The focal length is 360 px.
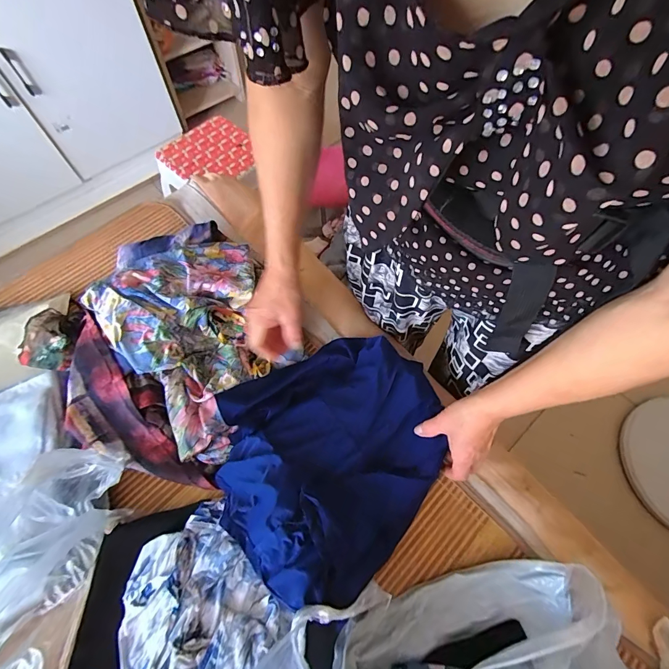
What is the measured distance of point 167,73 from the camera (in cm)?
129.3

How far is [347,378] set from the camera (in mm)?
522

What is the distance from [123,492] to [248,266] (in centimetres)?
35.1

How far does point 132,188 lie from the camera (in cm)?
136.4

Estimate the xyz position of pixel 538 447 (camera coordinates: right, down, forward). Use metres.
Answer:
(0.586, 0.323, 1.045)

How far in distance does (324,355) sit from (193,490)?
24.8 cm

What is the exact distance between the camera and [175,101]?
1.371 metres

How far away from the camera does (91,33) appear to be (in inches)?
45.50

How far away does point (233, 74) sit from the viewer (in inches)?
59.46

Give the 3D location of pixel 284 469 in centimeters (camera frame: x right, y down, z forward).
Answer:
(-5.8, 15.8, 42.3)

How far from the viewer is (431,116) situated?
0.154 metres

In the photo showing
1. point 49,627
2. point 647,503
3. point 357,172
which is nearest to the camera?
point 357,172

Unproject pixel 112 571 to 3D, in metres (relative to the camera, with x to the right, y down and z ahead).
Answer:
(-0.247, 0.263, 0.405)

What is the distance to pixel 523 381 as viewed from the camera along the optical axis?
1.138 feet

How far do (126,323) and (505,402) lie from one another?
18.72 inches

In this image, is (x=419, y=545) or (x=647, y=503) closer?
(x=419, y=545)

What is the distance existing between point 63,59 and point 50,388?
115.0cm

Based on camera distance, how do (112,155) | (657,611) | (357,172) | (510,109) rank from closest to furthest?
(510,109) → (357,172) → (657,611) → (112,155)

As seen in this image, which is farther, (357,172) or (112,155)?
(112,155)

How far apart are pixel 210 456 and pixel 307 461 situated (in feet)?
0.422

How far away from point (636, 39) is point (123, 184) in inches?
62.35

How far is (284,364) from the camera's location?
0.512 meters
